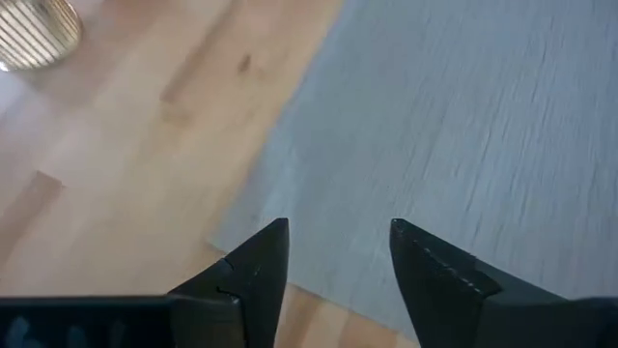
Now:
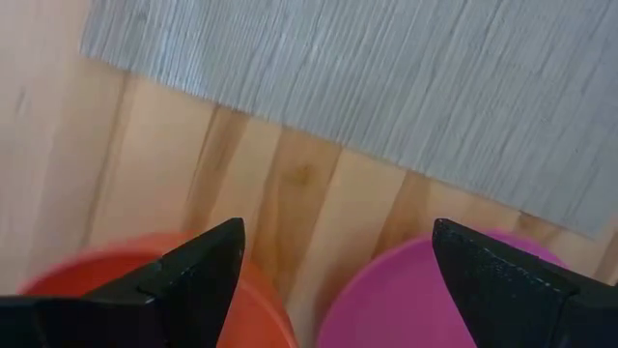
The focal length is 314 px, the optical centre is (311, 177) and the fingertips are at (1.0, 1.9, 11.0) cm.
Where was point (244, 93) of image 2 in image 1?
[321, 280]
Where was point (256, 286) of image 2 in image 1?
out of view
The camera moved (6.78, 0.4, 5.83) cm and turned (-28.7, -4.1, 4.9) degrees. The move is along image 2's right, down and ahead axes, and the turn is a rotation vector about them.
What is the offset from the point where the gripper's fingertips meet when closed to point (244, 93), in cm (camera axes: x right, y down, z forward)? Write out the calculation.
Same point in image 1: (321, 280)
Lens distortion: small
Corrected for the turn = (321, 280) rotated by (28.7, 4.1, -4.9) degrees = (345, 117)
Shift in x = 345 - 244 = 101 px
Pixels from centre = 345 - 311 = 34 px
Depth = (focal length · move right - pixels from centre · move ahead) / shift = (314 · 6.78 - 34 · 5.83) / 101 = (2128.92 - 198.22) / 101 = 1930.7 / 101 = 19.1 cm
Right of the camera = (x - centre x) · depth / focal length = (244 - 311) · 19.1 / 314 = -4.1 cm
Down from the camera = (y - centre y) · depth / focal length = (93 - 177) · 19.1 / 314 = -5.1 cm
From the fingertips = (right, down, depth) - fingertips = (-4.1, -5.1, 19.1) - (1.0, 1.9, 11.0) = (-5.1, -7.0, 8.1) cm
Between the fingers? no
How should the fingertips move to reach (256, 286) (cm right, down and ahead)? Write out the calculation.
Same point in image 1: out of view, so can't triangulate
Depth by eye ≈ 17.1 cm
Right of the camera = (x - centre x) · depth / focal length = (256 - 311) · 17.1 / 314 = -3.0 cm
Down from the camera = (y - centre y) · depth / focal length = (286 - 177) · 17.1 / 314 = 5.9 cm
From the fingertips = (right, down, depth) - fingertips = (-3.0, 5.9, 17.1) - (1.0, 1.9, 11.0) = (-4.0, 4.0, 6.1) cm
Between the fingers? no
